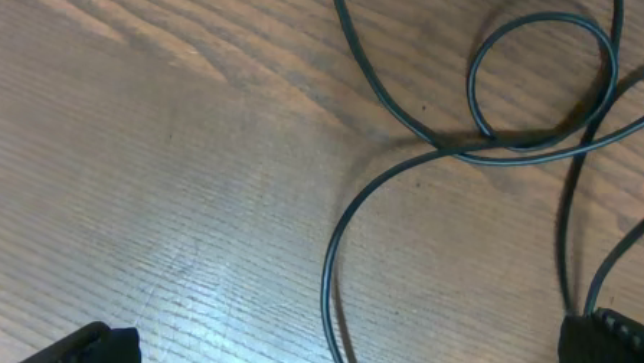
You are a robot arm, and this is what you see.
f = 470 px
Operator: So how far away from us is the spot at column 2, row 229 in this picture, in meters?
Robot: 0.27 m
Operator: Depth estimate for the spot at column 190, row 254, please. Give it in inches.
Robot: 11 in
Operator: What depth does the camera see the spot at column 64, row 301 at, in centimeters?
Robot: 27 cm
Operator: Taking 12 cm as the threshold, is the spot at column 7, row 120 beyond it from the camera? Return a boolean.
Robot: true
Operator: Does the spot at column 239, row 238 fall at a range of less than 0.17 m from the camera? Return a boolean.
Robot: false
